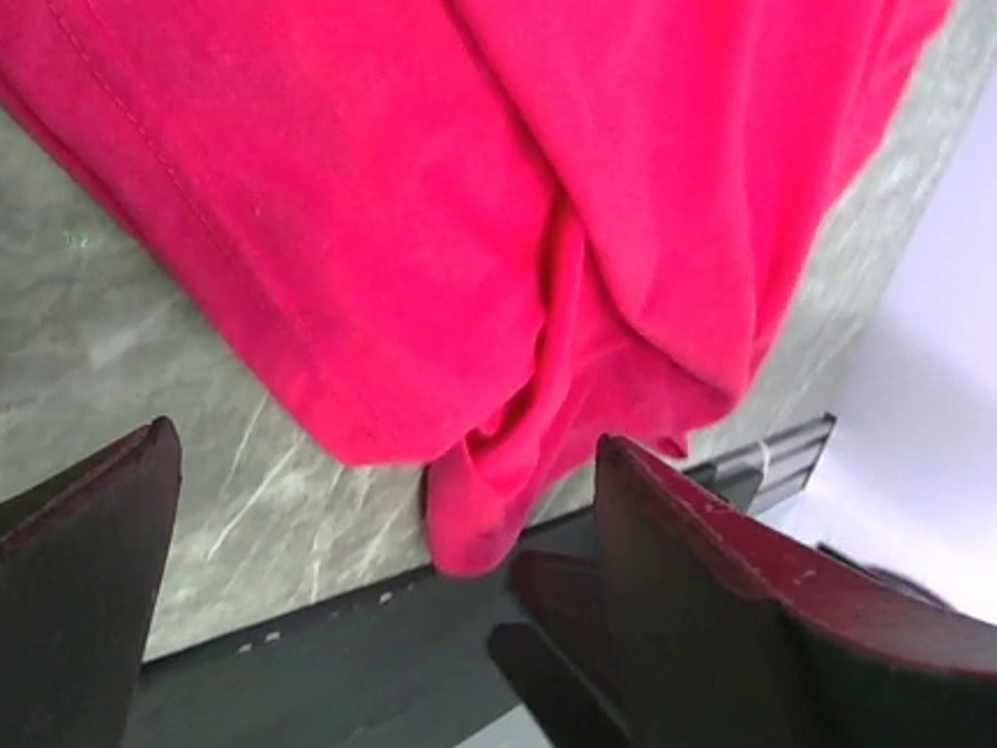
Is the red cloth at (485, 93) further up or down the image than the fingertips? Up
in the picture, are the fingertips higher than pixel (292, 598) Yes
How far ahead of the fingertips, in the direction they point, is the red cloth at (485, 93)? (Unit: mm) 113 mm
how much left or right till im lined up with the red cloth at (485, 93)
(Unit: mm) Right 21 mm
